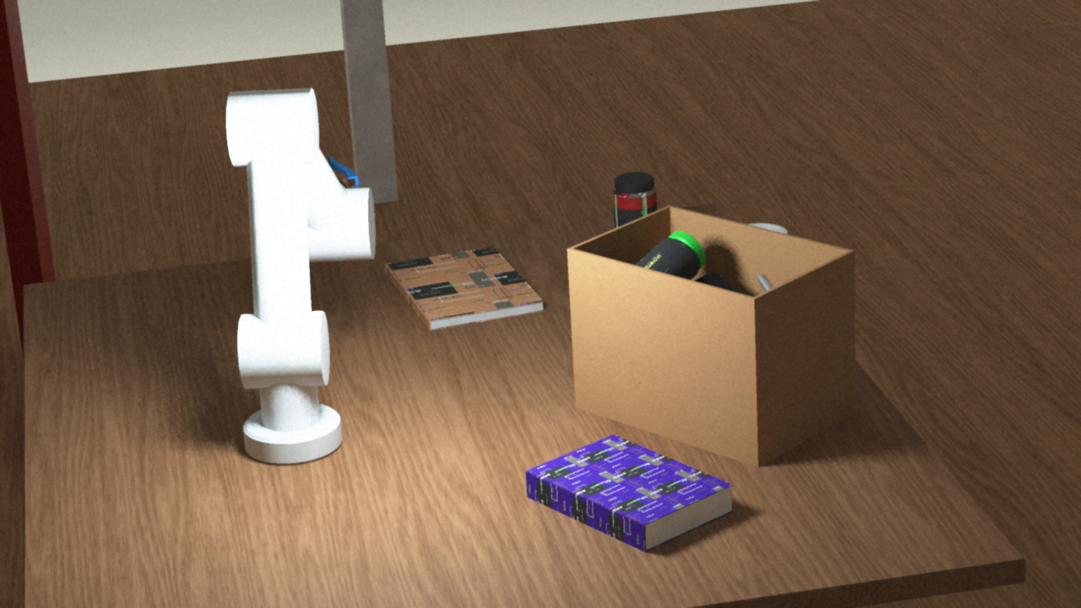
### Distance from camera to the book @ (629, 492): does it exceed 1 m?
Yes

### Distance from camera to the spot at (425, 263): does it exceed 2 m?
Yes

### Distance from camera to the spot at (181, 219): does it exceed 2.7 m?
Yes

### Distance from camera to the spot at (346, 283): does it exceed 2 m?
Yes

### Distance from camera to the spot at (595, 393): does it exceed 5 m?
No

### Distance from camera to the spot at (829, 423): does it exceed 5.7 m?
No

